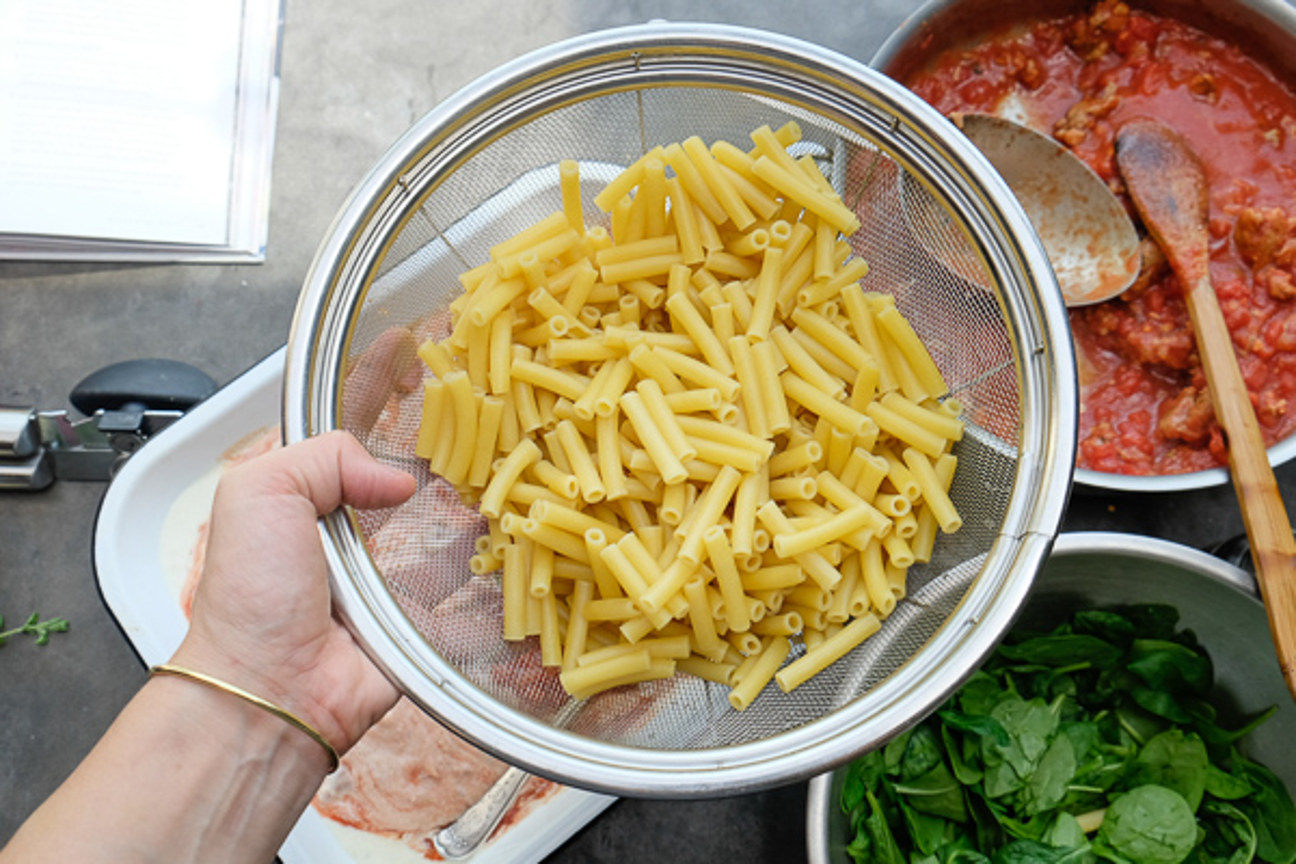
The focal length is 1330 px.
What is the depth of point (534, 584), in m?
0.42
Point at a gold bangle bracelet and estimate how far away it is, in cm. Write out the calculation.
Position in the image: (253, 700)
Opposite edges: (154, 666), (340, 759)
Size in pixels = √((340 - 154)² + (759 - 666)²) = 208 px
Physical size ≈ 6.1 cm
Depth = focal length · physical size / size in pixels = 1330 · 6.1 / 208 = 39.0 cm
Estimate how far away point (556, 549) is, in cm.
43.0
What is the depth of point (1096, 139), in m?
0.53
